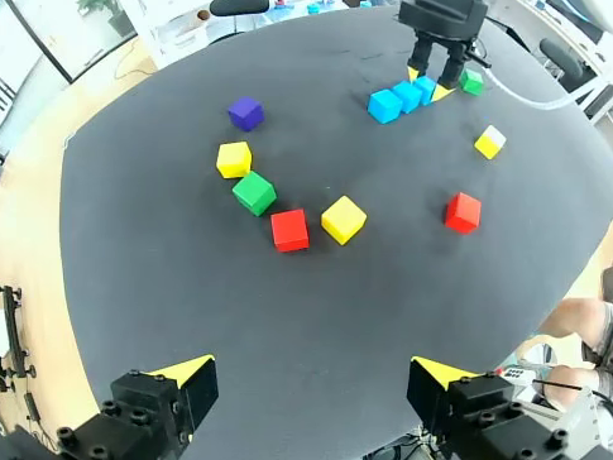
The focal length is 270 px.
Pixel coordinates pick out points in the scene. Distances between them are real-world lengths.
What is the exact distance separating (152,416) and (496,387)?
0.105 metres

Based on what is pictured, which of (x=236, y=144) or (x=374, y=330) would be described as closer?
(x=374, y=330)

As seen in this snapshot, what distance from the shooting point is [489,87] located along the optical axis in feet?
1.167

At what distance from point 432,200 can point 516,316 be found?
173 mm

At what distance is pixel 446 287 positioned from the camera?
0.244 meters

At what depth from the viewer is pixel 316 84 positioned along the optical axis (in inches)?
13.75

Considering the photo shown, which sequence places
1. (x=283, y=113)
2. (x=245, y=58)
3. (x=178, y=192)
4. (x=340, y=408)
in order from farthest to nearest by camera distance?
(x=245, y=58) → (x=283, y=113) → (x=178, y=192) → (x=340, y=408)

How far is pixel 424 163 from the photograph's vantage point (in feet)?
0.969

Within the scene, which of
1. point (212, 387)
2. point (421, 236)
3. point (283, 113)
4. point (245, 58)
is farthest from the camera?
point (245, 58)

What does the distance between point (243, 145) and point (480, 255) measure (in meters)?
0.292

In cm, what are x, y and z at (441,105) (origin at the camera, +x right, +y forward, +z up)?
(19.9, 33.2, 19.4)

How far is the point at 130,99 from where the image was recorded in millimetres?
382

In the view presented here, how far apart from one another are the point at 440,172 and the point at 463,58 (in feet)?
0.522

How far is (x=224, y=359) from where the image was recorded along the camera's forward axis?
23.2 cm

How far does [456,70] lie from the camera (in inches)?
10.19

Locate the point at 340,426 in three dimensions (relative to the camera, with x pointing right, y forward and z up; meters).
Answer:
(0.033, 0.204, -0.188)

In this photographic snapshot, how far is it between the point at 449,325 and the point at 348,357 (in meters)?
0.110

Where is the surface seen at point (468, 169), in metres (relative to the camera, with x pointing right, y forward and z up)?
(0.206, 0.292, 0.084)

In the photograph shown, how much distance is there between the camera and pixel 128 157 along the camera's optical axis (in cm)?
33.0

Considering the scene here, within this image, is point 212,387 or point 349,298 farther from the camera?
point 349,298

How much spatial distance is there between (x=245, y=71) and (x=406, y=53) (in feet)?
0.919

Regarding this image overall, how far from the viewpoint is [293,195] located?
287mm
